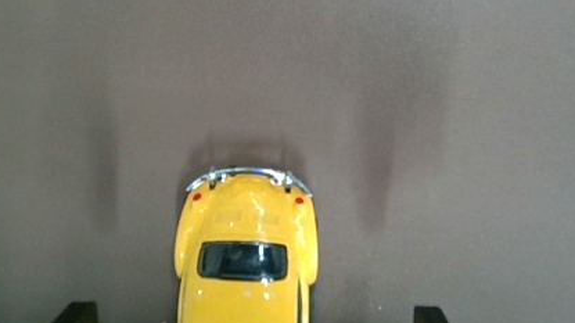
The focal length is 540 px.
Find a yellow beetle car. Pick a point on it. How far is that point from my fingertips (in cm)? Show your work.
Where the fingertips would meet: at (260, 318), depth ≈ 16.4 cm
Yellow beetle car: at (247, 223), depth ≈ 16.2 cm
Forward = object depth - fingertip depth = 16.2 - 16.4 = -0.2 cm
Right of the fingertips ≈ -0.4 cm
Down from the fingertips ≈ -2.9 cm
Total distance = √(forward² + right² + down²) = √((-0.2)² + (-0.4)² + (-2.9)²) = 2.9 cm
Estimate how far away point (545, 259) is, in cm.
19.1
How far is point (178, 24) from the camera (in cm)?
17.8
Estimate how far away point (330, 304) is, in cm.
19.3
